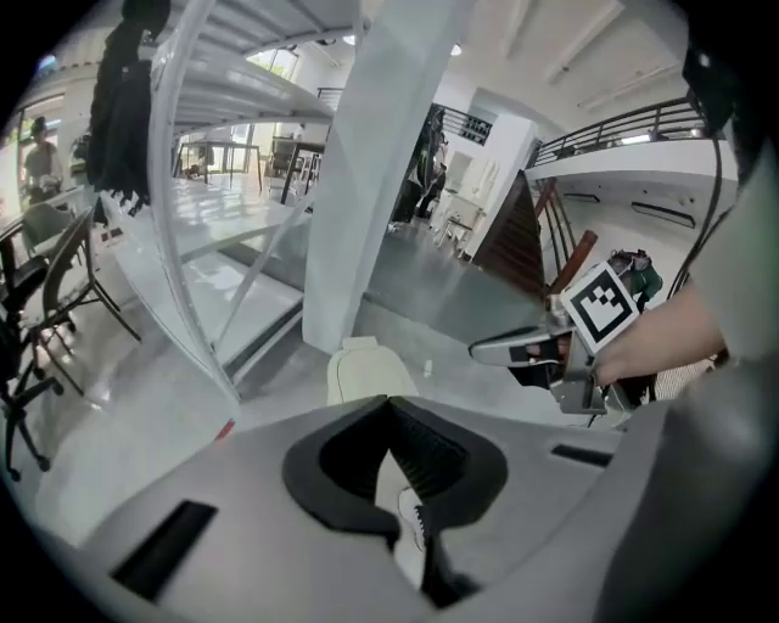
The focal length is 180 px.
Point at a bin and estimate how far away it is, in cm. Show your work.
Location: (364, 370)
Opposite edges: (326, 373), (403, 363)
Span in the image = sqrt((403 - 326)^2 + (373 - 363)^2) = 78 px
Physical span: about 20.5 cm
Distance from the camera = focal length * physical span / span in the image = 180 * 20.5 / 78 = 47.3 cm
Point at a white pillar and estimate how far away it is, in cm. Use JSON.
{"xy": [377, 160], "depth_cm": 42.5}
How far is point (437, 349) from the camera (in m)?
0.973
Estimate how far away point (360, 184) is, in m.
0.471
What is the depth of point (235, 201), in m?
0.601
